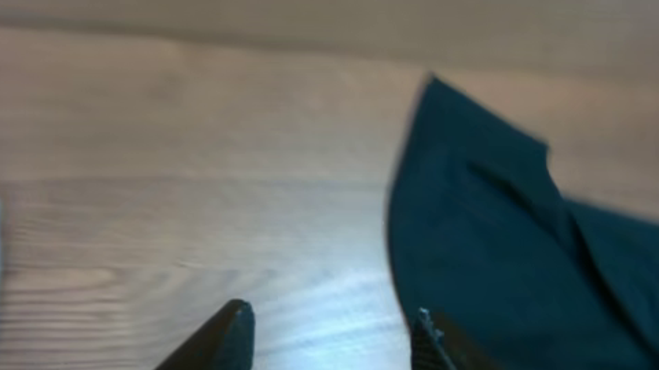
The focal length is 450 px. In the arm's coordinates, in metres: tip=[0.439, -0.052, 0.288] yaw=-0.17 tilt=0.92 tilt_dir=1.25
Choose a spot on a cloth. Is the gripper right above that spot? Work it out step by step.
Cloth: pixel (614, 314)
Where the gripper would land: (261, 362)
Gap right in the image ≈ 0.329 m
Gap up in the image ≈ 0.044 m
Image right, in the arm's axes = (cos(yaw), sin(yaw)) = (cos(-0.17), sin(-0.17)) = (0.986, -0.169)
Image up, in the arm's axes = (-sin(yaw), cos(yaw)) = (0.169, 0.986)
Move = gap right · image right + gap up · image up = 0.329 · (0.986, -0.169) + 0.044 · (0.169, 0.986) = (0.332, -0.012) m
New position = tip + move = (0.439, -0.052) + (0.332, -0.012) = (0.771, -0.064) m
Length of the move = √(0.332² + (-0.012)²) = 0.332 m
Lined up (within 0.02 m)? 0.332 ≥ 0.02, so no
